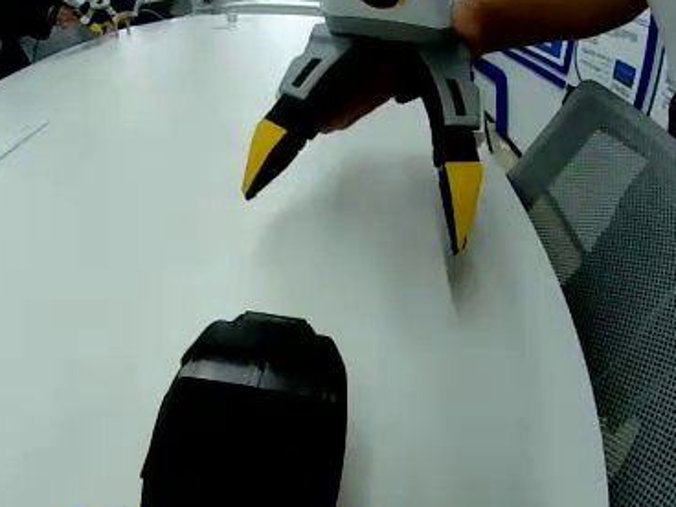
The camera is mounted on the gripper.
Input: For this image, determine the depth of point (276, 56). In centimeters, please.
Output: 72.1 centimeters
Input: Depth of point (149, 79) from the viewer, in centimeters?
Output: 55.8 centimeters
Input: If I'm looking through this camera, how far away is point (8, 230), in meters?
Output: 0.230 meters
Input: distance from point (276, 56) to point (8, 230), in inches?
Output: 25.1 inches
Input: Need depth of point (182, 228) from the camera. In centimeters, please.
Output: 24.9 centimeters
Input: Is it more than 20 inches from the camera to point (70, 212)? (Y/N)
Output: N
